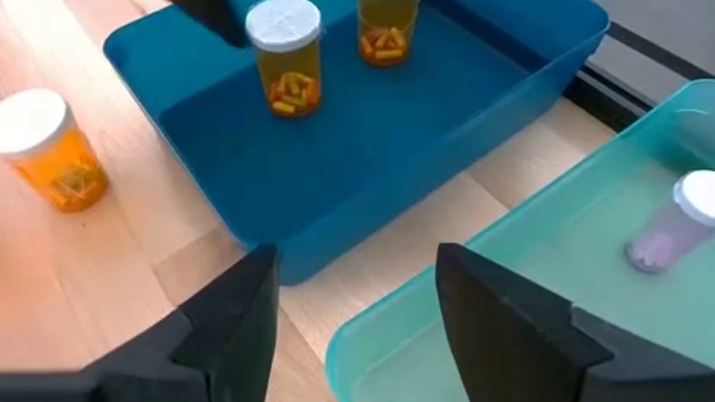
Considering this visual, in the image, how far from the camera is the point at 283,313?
0.263m

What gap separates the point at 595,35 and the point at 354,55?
0.530 feet

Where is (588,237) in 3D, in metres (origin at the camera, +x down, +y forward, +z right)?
(0.020, 0.292, 0.130)

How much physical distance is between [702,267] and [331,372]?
0.219 m

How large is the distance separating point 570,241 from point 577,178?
0.057m

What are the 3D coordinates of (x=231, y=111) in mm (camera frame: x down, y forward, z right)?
(-63, 340, -89)

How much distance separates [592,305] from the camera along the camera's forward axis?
270 millimetres

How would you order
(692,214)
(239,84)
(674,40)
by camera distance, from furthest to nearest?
1. (674,40)
2. (239,84)
3. (692,214)

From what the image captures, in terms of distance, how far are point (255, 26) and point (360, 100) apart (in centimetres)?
9.3

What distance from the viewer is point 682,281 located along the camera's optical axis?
0.278 meters

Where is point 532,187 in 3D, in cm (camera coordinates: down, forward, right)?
(-0.9, 31.0, 10.5)

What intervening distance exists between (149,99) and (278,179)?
0.109m

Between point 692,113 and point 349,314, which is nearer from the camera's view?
point 349,314

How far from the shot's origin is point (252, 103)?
344 millimetres

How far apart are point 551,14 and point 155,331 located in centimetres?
33.1

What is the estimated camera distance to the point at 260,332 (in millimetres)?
84

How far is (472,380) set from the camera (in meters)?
0.092

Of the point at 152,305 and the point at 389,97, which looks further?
the point at 389,97

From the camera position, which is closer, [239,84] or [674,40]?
[239,84]

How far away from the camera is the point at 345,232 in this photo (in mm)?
253

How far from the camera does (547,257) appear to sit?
285 mm

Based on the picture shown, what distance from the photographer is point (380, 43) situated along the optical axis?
35.1 centimetres

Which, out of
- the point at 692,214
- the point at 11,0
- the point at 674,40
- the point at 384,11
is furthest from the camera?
the point at 674,40
